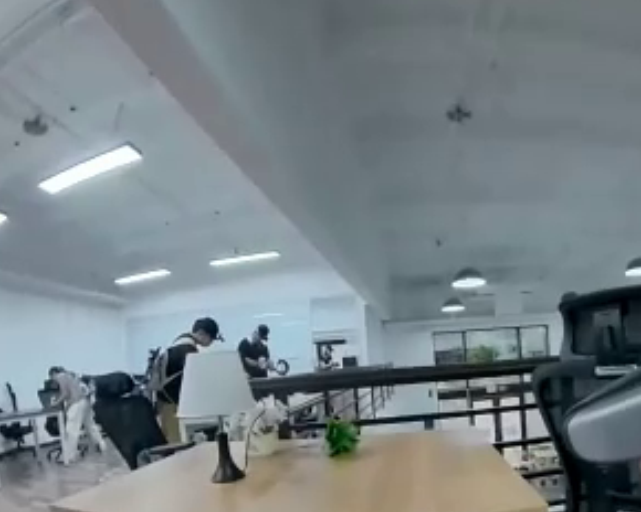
the lamp at (215, 398) camera depth	89.6 centimeters
point (224, 451) z distance from camera	92.5 centimeters
farther one between point (226, 376) and point (608, 471)	point (226, 376)
distance from camera to point (562, 402)	61.5 centimeters
point (549, 404) observed depth	66.9 centimeters
Distance (point (226, 376), the lamp at (215, 398))	7.1 centimeters
